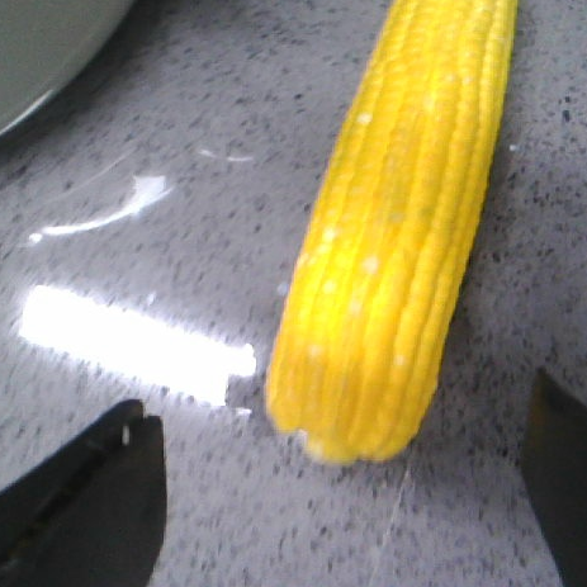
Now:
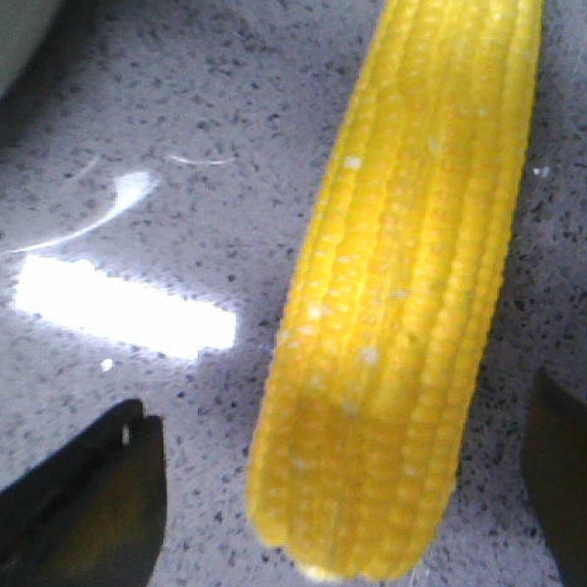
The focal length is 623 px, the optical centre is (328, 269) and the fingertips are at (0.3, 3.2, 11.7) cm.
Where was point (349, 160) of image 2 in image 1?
[361, 117]
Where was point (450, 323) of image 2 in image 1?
[436, 245]
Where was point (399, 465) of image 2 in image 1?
[392, 355]
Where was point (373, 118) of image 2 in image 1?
[381, 85]
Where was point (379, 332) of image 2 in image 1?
[379, 246]
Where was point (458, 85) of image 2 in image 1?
[447, 59]
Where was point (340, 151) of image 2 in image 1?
[354, 111]
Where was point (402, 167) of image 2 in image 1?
[402, 120]
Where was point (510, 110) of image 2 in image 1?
[488, 82]
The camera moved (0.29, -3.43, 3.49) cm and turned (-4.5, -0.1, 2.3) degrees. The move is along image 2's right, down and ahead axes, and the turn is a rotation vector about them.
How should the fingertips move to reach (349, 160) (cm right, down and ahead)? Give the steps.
Match in image 1: (361, 117)
Lens distortion: small
Corrected for the turn = (361, 117) rotated by (4.5, 0.1, -2.3) degrees = (356, 63)
Shift in y = 63 - 160 = -97 px
Pixels from centre = 63 - 269 = -206 px
Depth = (focal length · move down - pixels from centre · move ahead) / shift = (623 · (-3.43) - (-206) · 3.49) / (-97) = (-2136.89 - (-718.94)) / (-97) = -1417.95 / (-97) = 14.6 cm
Right of the camera = (x - centre x) · depth / focal length = (349 - 328) · 14.6 / 623 = 0.5 cm
Down from the camera = (y - centre y) · depth / focal length = (160 - 269) · 14.6 / 623 = -2.6 cm
Offset = (right, down, depth) - fingertips = (0.5, -2.6, 14.6) - (0.3, 3.2, 11.7) = (0.2, -5.8, 2.9) cm
Between the fingers? no
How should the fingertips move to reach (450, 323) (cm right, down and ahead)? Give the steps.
Match in image 1: (436, 245)
Lens distortion: small
Corrected for the turn = (436, 245) rotated by (4.5, 0.1, -2.3) degrees = (436, 191)
Shift in y = 191 - 323 = -132 px
Pixels from centre = 191 - 269 = -78 px
Depth = (focal length · move down - pixels from centre · move ahead) / shift = (623 · (-3.43) - (-78) · 3.49) / (-132) = (-2136.89 - (-272.22)) / (-132) = -1864.67 / (-132) = 14.1 cm
Right of the camera = (x - centre x) · depth / focal length = (450 - 328) · 14.1 / 623 = 2.8 cm
Down from the camera = (y - centre y) · depth / focal length = (323 - 269) · 14.1 / 623 = 1.2 cm
Offset = (right, down, depth) - fingertips = (2.8, 1.2, 14.1) - (0.3, 3.2, 11.7) = (2.5, -2.0, 2.4) cm
Between the fingers? no
